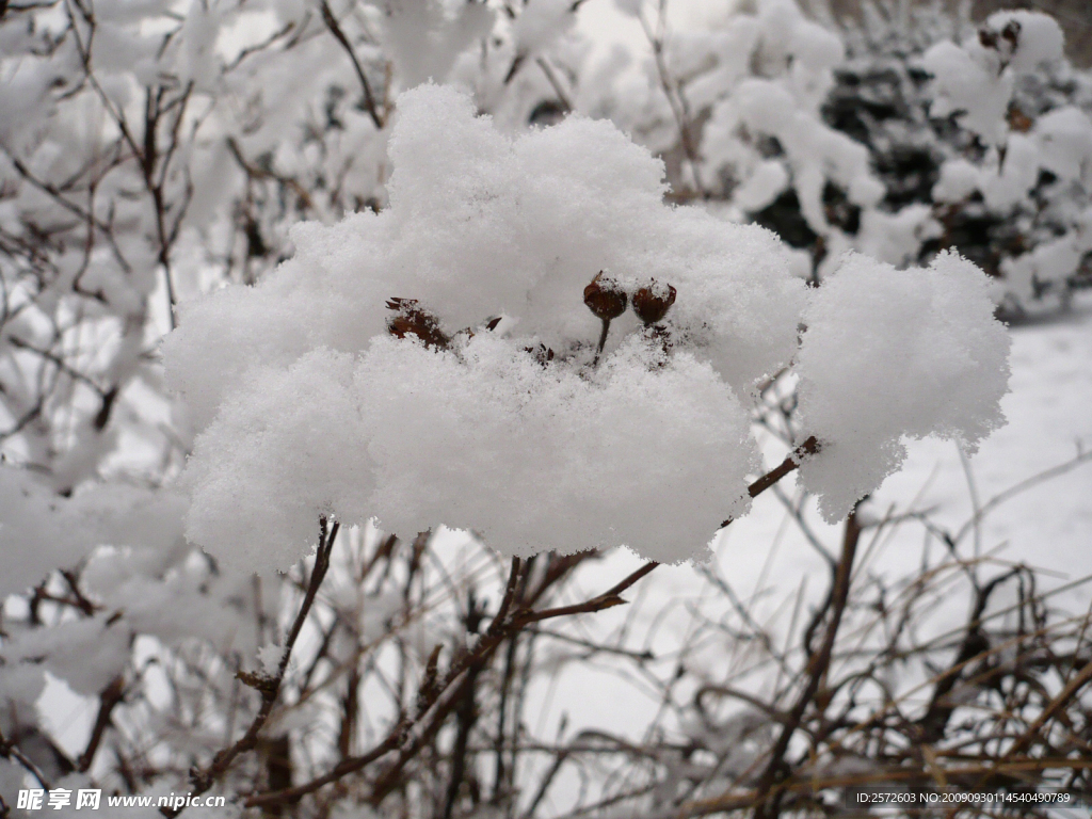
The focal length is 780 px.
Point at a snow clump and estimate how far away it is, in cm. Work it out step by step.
Pixel: (517, 354)
Opposite edges: (177, 387), (976, 308)
Size in the image = √((976 − 177)² + (387 − 308)²) = 803 px
Physical size ≈ 13.5 cm
Depth = focal length × physical size / size in the image = 780 × 13.5 / 803 = 13.1 cm
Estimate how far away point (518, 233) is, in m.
0.136
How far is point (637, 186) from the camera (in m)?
0.143
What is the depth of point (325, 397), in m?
0.126
